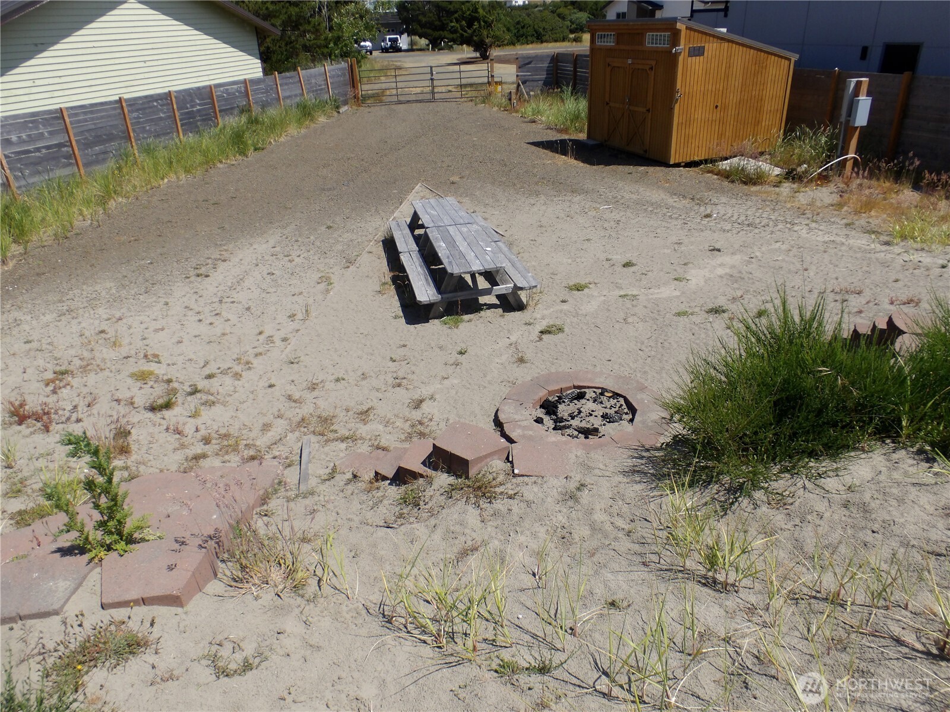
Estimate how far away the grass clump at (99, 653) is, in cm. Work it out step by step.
Endpoints: (49, 684), (154, 622)
True size: about 45.3 cm
Apparent size = sqrt((154 - 49)^2 + (684 - 622)^2) = 122 px
Focal length: about 660 px
Distance = focal length * true size / apparent size = 660 * 45.3 / 122 = 245.1 cm
